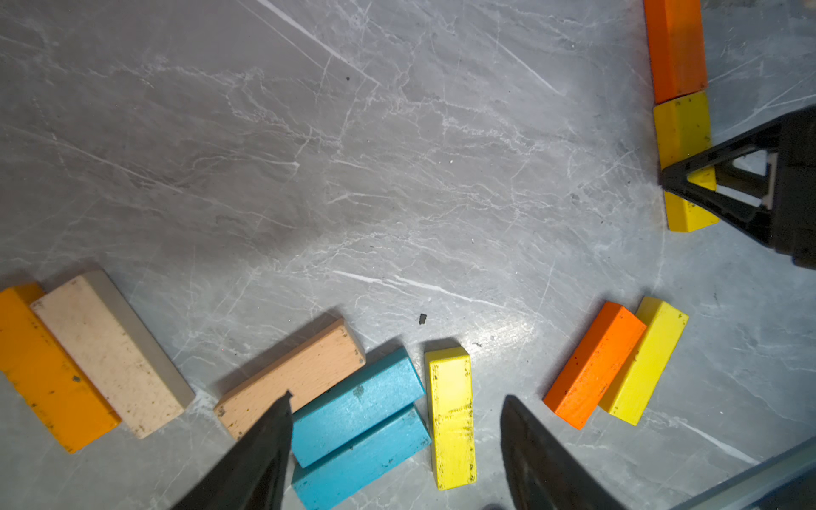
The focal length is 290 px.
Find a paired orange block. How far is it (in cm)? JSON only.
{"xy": [594, 364], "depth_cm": 21.1}
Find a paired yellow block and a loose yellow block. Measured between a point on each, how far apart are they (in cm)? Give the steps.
Paired yellow block: pixel (644, 359), depth ≈ 21.7 cm
Loose yellow block: pixel (453, 420), depth ≈ 19.6 cm
Offset across the image ≈ 15.3 cm
Depth offset = 21.7 - 19.6 = 2.1 cm
Total distance = √(offset across the image² + depth offset²) = √(15.3² + 2.1²) = 15.4 cm
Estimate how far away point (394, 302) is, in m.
0.194
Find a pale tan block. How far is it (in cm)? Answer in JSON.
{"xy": [111, 353], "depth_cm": 15.6}
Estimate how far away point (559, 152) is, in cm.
20.4
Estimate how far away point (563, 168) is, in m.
0.205
